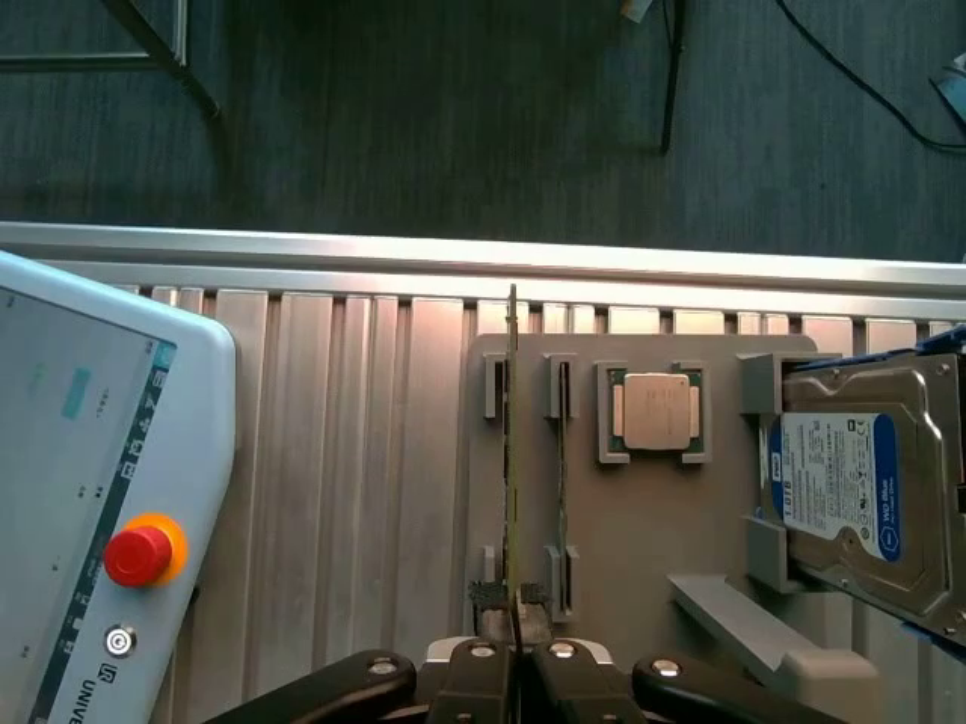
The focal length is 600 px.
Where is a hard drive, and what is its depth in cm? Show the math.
Pixel: (864, 456)
Opposite edges: (864, 361), (864, 599)
Apparent size = 599 - 361 = 238 px
Physical size ~ 10.2 cm
Distance = focal length * physical size / apparent size = 600 * 10.2 / 238 = 25.7 cm
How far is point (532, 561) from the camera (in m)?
0.342
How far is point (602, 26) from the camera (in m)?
1.265
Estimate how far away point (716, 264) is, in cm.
36.5
